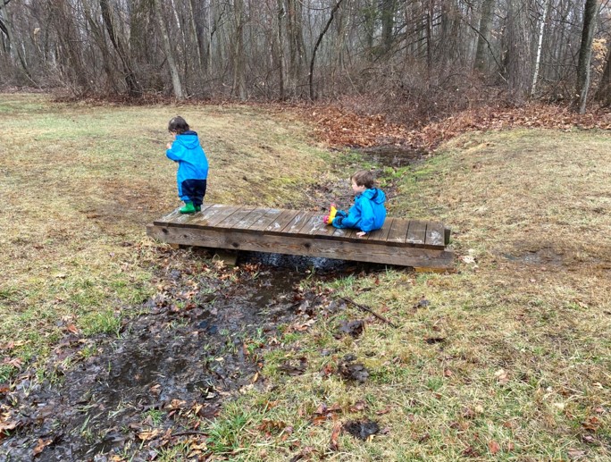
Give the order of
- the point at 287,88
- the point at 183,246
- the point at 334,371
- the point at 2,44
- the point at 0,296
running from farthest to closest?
the point at 2,44
the point at 287,88
the point at 183,246
the point at 0,296
the point at 334,371

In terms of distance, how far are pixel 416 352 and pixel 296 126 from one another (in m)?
13.1

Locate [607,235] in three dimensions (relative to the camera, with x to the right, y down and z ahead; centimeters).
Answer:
(410, 6, 616)

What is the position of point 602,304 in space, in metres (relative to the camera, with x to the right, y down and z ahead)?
(2.96, 0.73, 4.52)

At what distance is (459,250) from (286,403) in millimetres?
3596

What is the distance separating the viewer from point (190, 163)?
6543mm

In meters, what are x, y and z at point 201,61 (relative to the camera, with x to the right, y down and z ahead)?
(-5.63, -9.19, 24.56)

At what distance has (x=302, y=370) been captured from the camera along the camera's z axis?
4.22 meters

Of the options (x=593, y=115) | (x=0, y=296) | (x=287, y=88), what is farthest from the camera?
(x=287, y=88)

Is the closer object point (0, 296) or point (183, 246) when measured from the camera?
point (0, 296)

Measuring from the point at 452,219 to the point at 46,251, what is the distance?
6209mm

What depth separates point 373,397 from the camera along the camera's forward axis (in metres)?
3.69

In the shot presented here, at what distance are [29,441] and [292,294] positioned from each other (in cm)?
323

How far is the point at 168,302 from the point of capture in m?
5.55

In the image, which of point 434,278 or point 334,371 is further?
point 434,278

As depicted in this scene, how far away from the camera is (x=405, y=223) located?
6.22m

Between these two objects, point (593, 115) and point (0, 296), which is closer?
point (0, 296)

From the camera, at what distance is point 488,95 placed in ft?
56.5

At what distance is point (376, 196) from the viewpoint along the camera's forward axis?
574cm

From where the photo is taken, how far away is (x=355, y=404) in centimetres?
363

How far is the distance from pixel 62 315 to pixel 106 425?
176cm

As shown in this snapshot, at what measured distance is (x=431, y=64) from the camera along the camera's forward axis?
762 inches

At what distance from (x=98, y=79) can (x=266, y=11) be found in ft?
26.2
